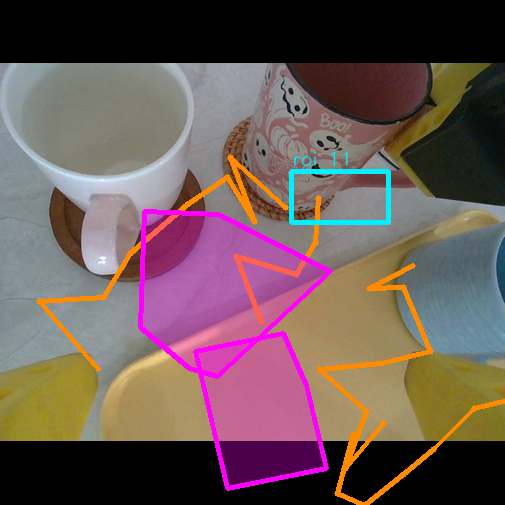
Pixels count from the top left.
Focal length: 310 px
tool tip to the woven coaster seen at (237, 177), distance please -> The woven coaster seen at (237, 177) sits 7.7 in from the gripper's fingertips.
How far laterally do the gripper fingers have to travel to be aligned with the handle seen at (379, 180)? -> With respect to the gripper tips, the lateral displacement of the handle seen at (379, 180) is 3.8 in to the right.
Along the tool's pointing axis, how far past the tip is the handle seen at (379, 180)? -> Along where the gripper points, the separation between its tips and the handle seen at (379, 180) is 6.4 in.
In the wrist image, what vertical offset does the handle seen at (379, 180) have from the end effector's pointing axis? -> According to the wrist camera, the handle seen at (379, 180) sits relative to the claw's center line at 0.8 in up.
